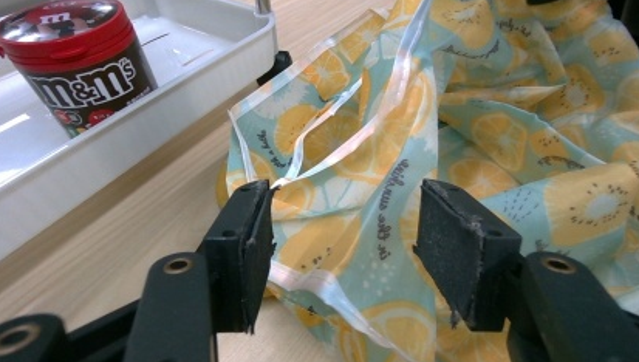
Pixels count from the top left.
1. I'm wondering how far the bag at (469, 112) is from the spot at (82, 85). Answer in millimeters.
235 mm
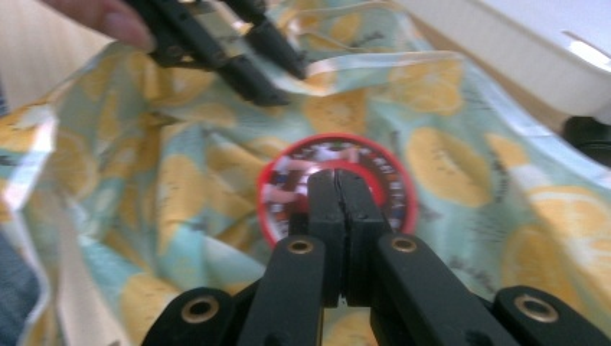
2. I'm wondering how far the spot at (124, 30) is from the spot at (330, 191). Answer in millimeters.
123 mm
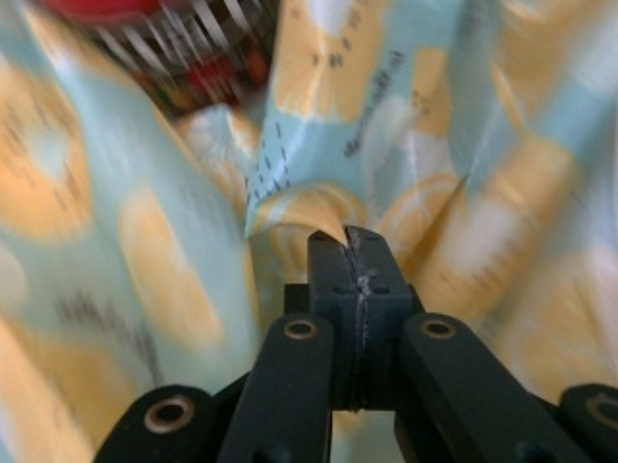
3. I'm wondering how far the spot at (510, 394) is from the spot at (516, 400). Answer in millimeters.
1 mm
